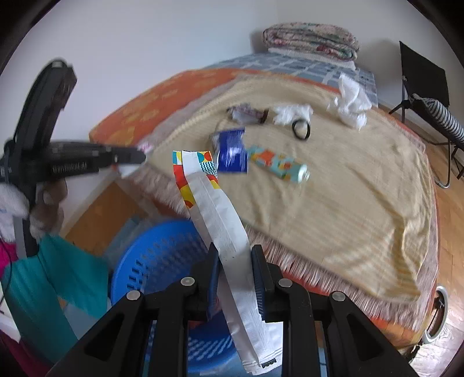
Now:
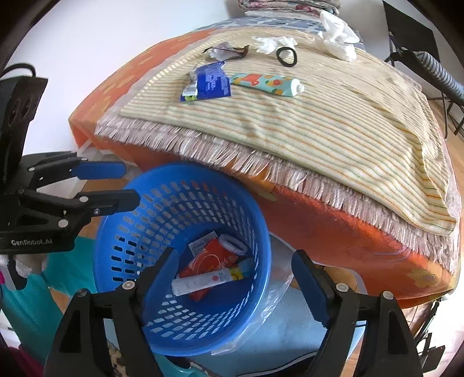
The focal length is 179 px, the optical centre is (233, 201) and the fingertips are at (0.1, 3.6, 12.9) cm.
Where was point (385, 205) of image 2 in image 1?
[352, 283]
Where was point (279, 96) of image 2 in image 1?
[287, 180]
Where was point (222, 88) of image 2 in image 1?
[240, 164]
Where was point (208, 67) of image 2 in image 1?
[230, 136]
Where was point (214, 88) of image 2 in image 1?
[233, 163]
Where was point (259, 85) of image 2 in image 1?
[272, 167]
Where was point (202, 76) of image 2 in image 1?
[224, 148]
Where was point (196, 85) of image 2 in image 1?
[217, 157]
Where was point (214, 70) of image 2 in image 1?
[234, 142]
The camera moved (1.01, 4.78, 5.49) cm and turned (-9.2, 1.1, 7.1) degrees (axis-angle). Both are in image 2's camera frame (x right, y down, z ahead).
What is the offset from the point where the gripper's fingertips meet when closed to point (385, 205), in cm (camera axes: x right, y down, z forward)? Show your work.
Same point in image 1: (352, 283)
Lens distortion: noticeable, but triangulation still works here
Corrected for the turn = (352, 283) rotated by (9.2, -1.1, -7.1) degrees = (348, 236)
Shift in x = 348 - 385 = -37 px
Pixels from centre = 348 - 233 = 115 px
Depth = (focal length * move right - pixels from centre * move ahead) / shift = (179 * 1.01 - 115 * 5.49) / (-37) = (180.79 - 631.35) / (-37) = -450.56 / (-37) = 12.2 cm
Right of the camera ≈ 14.2 cm
Down from the camera ≈ 0.3 cm
Offset = (right, down, depth) - fingertips = (14.2, 0.3, 12.2) - (0.1, 3.6, 12.9) = (14.1, -3.3, -0.7) cm
Between the fingers? no
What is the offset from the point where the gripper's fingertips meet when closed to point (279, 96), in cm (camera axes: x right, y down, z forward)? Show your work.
Same point in image 1: (287, 180)
Lens distortion: too large to triangulate
Depth by eye ≈ 18.3 cm
Right of the camera ≈ 5.5 cm
Down from the camera ≈ -12.7 cm
Offset = (right, down, depth) - fingertips = (5.5, -12.7, 18.3) - (0.1, 3.6, 12.9) = (5.4, -16.3, 5.4) cm
Between the fingers? no
